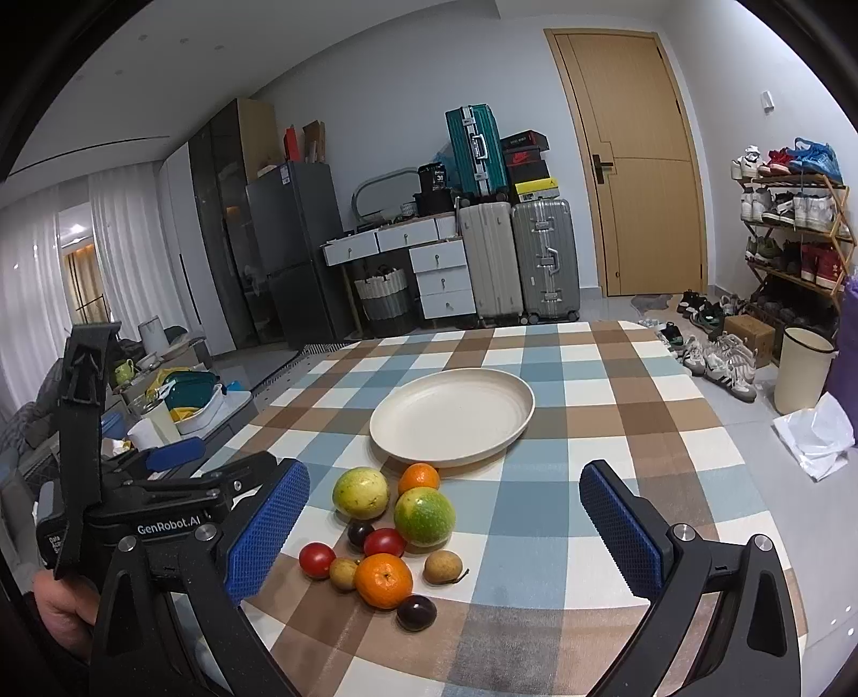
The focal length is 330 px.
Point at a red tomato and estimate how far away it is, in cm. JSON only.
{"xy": [317, 557], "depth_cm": 21.6}
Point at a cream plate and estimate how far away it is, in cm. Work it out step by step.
Pixel: (463, 415)
Opposite edges: (370, 434), (534, 401)
Apparent size = sqrt((534 - 370)^2 + (434 - 401)^2) = 167 px
True size ≈ 19.4 cm
Depth = focal length * true size / apparent size = 330 * 19.4 / 167 = 38.3 cm
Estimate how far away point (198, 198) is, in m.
2.14
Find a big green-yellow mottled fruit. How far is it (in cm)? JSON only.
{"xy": [362, 492], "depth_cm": 25.9}
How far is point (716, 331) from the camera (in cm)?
125.3
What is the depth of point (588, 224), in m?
2.00
